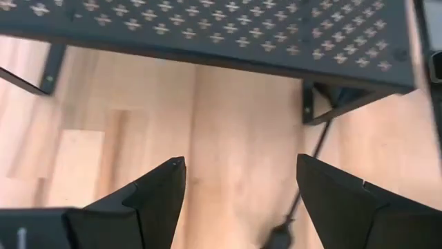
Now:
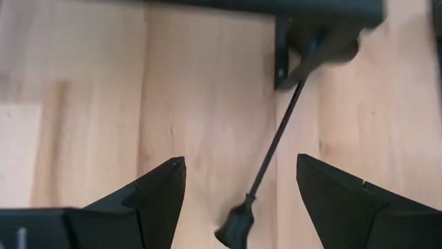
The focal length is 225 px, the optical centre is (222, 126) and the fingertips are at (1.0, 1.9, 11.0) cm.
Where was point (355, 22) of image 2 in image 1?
[388, 87]
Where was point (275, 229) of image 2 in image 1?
[308, 245]
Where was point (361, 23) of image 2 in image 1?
[393, 88]
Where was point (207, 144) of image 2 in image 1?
[247, 170]
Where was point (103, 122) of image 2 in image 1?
[157, 149]
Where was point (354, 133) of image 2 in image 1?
[368, 159]
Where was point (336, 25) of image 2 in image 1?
[374, 90]
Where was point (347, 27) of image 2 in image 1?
[380, 91]
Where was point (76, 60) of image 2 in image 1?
[134, 93]
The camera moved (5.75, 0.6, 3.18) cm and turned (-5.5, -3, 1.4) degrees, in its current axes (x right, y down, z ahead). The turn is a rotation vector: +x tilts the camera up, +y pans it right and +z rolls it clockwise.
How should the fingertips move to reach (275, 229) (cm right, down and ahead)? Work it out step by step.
In image 1: (308, 245)
Lens distortion: small
Corrected for the turn = (308, 245) rotated by (5.5, 3, -1.4) degrees = (320, 219)
Parallax in x = 320 - 275 = 45 px
Pixels from centre = 320 - 222 = 98 px
Depth = (focal length * move right - pixels from centre * move ahead) / parallax = (225 * 5.75 - 98 * 3.18) / 45 = (1293.75 - 311.64) / 45 = 982.11 / 45 = 21.8 cm
Right of the camera: about 5.2 cm
Down from the camera: about 10.1 cm
Offset = (right, down, depth) - fingertips = (5.2, 10.1, 21.8) - (1.0, 1.9, 11.0) = (4.2, 8.2, 10.8) cm
Between the fingers? no
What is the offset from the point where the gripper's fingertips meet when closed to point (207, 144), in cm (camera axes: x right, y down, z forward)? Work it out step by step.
In image 1: (247, 170)
Lens distortion: small
Corrected for the turn = (247, 170) rotated by (5.5, 3, -1.4) degrees = (259, 147)
Parallax in x = 259 - 207 = 52 px
Pixels from centre = 259 - 222 = 37 px
Depth = (focal length * move right - pixels from centre * move ahead) / parallax = (225 * 5.75 - 37 * 3.18) / 52 = (1293.75 - 117.66) / 52 = 1176.09 / 52 = 22.6 cm
Right of the camera = (x - centre x) * depth / focal length = (207 - 222) * 22.6 / 225 = -1.5 cm
Down from the camera = (y - centre y) * depth / focal length = (144 - 126) * 22.6 / 225 = 1.8 cm
Offset = (right, down, depth) - fingertips = (-1.5, 1.8, 22.6) - (1.0, 1.9, 11.0) = (-2.5, -0.1, 11.6) cm
Between the fingers? no
